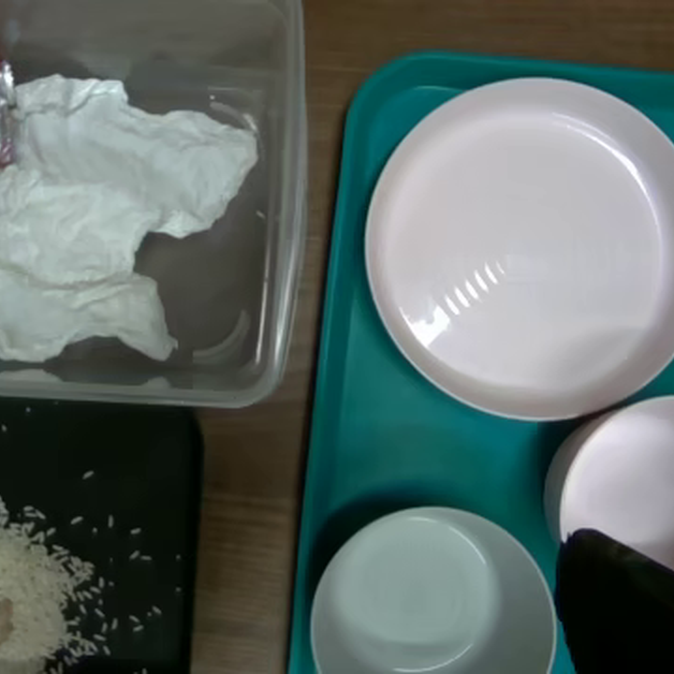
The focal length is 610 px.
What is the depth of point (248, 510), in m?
0.348
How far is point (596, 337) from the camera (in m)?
0.344
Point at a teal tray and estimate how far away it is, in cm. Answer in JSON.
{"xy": [407, 450], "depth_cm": 34.7}
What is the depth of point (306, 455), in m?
0.349
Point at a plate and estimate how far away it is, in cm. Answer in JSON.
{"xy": [540, 244], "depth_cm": 34.7}
